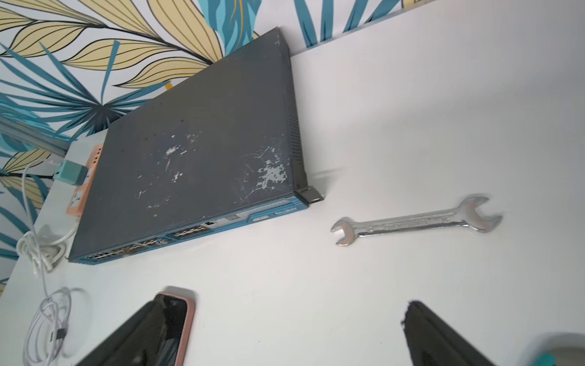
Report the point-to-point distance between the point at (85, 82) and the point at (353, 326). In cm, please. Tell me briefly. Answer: Around 68.2 cm, point to point.
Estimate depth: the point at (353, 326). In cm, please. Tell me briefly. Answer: Approximately 24.8 cm.
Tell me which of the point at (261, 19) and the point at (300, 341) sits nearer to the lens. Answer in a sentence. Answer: It looks like the point at (300, 341) is nearer.
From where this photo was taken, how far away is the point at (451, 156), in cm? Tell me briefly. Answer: Roughly 26.3 cm from the viewpoint.
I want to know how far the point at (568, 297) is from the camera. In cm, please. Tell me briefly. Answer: About 19.6 cm.
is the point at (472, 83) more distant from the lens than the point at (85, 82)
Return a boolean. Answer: false
